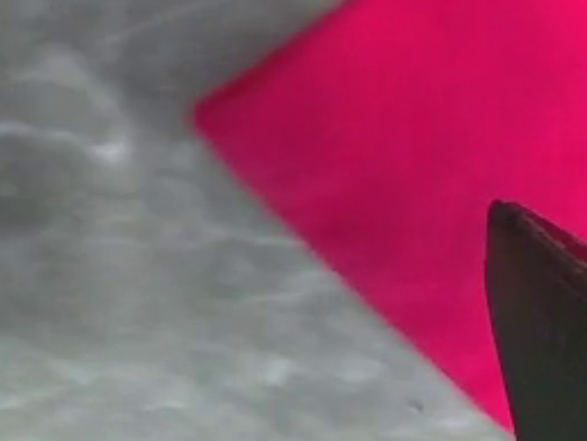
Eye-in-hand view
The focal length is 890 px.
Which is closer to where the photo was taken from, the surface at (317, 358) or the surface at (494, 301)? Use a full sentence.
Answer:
In the depth comparison of the surface at (317, 358) and the surface at (494, 301), the closer one is the surface at (494, 301).
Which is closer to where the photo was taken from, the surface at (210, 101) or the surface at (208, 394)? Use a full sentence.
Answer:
In the depth comparison of the surface at (210, 101) and the surface at (208, 394), the closer one is the surface at (210, 101).
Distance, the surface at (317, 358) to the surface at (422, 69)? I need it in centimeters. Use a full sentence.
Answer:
Going straight from the surface at (317, 358) to the surface at (422, 69) covers 6.9 cm.
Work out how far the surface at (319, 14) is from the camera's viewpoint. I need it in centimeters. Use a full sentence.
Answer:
Along the camera's viewing axis, the surface at (319, 14) is 13.9 cm out.
